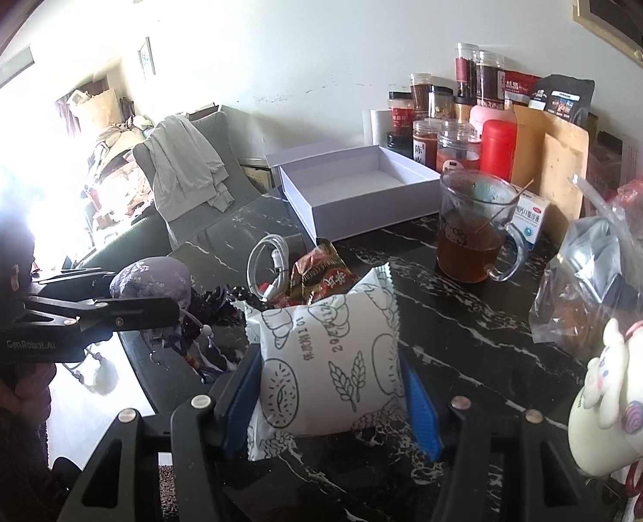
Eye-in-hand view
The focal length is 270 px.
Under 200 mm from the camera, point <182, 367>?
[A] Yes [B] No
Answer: [B]
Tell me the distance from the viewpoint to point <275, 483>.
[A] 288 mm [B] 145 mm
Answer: [B]
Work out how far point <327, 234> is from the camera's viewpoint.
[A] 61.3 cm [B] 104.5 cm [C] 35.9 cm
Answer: [C]
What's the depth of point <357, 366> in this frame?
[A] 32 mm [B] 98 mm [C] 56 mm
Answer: [B]
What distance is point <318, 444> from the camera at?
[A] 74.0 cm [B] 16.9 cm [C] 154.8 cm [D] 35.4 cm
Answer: [B]
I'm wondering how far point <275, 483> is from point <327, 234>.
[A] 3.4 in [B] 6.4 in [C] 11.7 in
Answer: [C]
